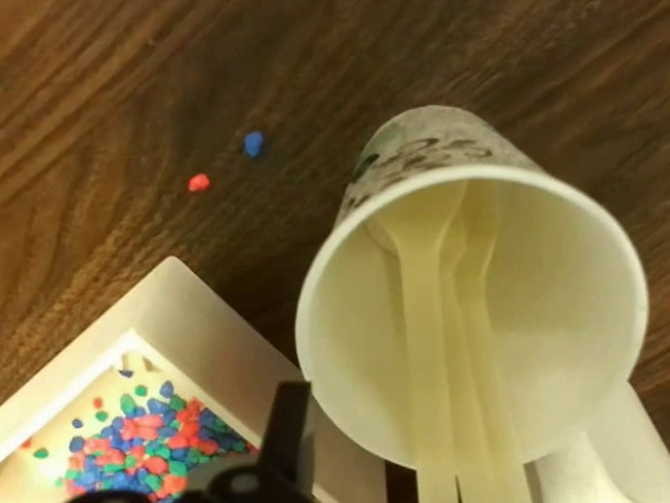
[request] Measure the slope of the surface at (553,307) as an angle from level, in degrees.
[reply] 69
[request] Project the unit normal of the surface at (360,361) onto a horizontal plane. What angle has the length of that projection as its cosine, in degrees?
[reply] 17
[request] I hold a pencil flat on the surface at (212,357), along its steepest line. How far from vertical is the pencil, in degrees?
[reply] 1
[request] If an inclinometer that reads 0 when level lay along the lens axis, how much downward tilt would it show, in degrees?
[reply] 65
